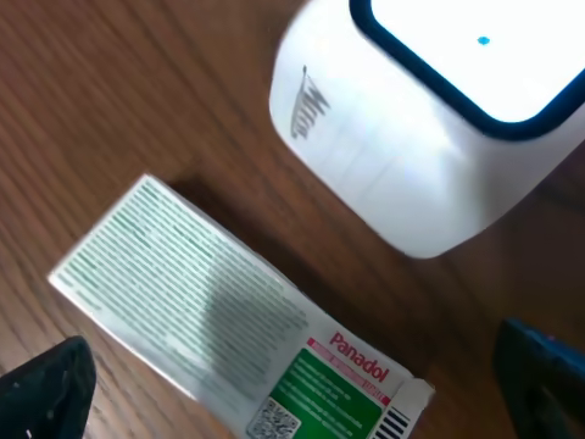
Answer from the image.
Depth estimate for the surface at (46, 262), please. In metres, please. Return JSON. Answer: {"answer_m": 0.161}
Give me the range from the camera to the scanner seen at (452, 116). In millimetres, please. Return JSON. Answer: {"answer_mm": 106}
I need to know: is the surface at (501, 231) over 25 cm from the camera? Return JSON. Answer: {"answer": false}
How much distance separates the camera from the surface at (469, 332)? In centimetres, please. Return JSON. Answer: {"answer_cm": 15.8}
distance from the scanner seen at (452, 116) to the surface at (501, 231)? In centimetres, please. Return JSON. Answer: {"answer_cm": 8.4}
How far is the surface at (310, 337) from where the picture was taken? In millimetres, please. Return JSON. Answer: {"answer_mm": 131}
